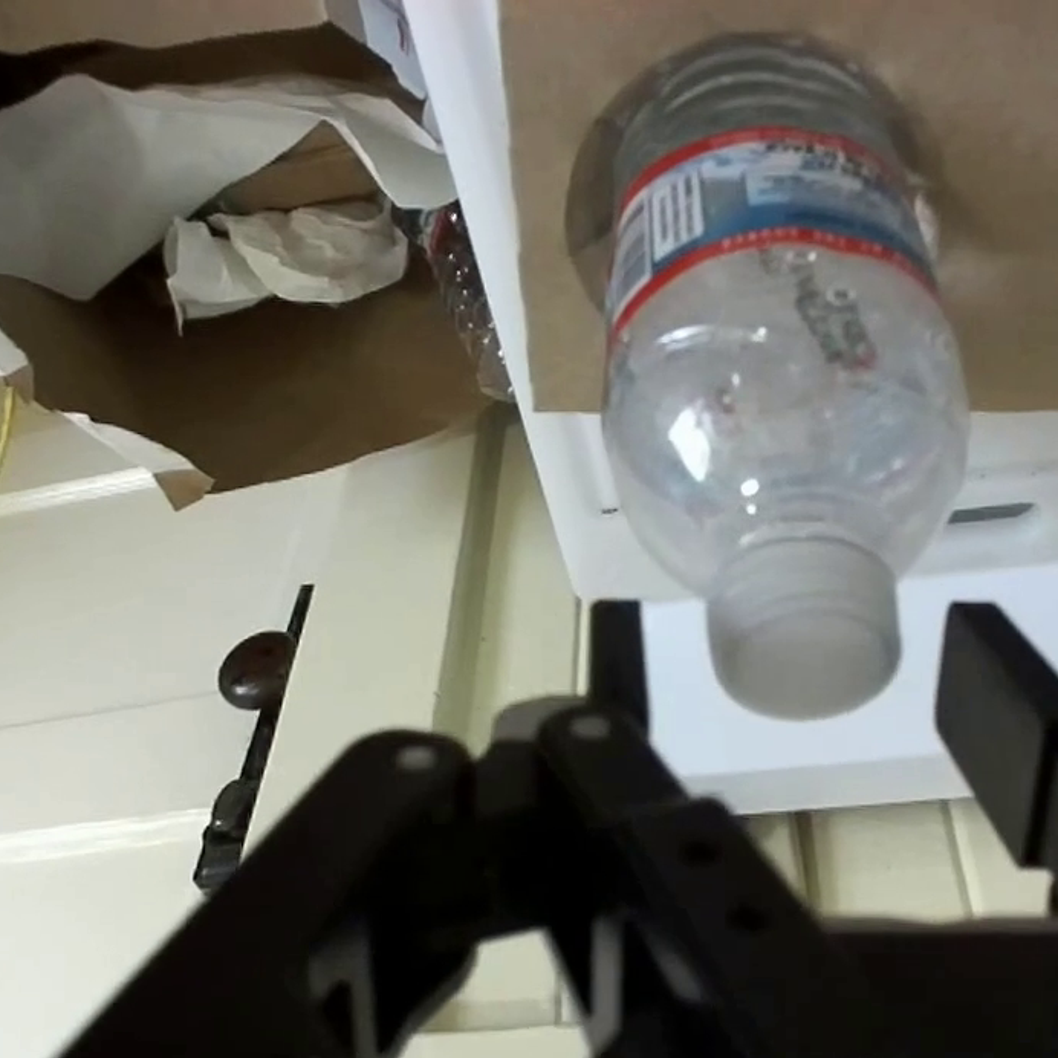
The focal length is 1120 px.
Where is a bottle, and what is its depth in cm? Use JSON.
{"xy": [794, 381], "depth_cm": 16.9}
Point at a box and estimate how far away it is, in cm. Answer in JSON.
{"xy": [1034, 291], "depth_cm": 25.5}
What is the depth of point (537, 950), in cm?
47.4
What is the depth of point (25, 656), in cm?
86.9
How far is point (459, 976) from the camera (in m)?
0.122
